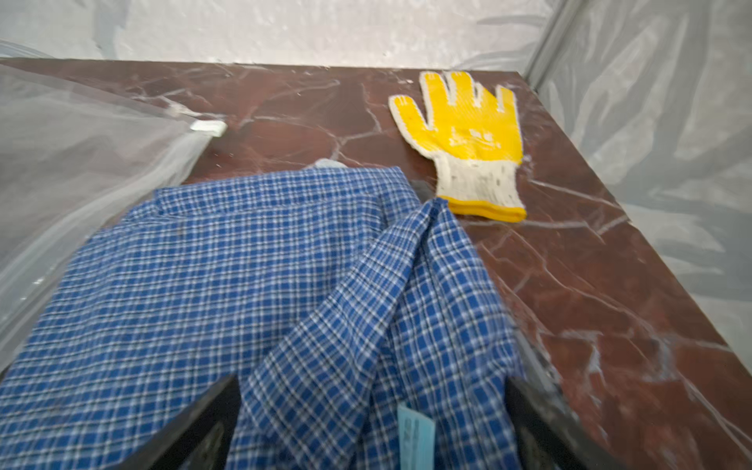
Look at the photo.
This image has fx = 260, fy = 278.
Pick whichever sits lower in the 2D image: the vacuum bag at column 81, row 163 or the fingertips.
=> the fingertips
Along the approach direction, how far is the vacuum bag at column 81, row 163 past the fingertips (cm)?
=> 17.6
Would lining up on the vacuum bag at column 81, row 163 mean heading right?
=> no
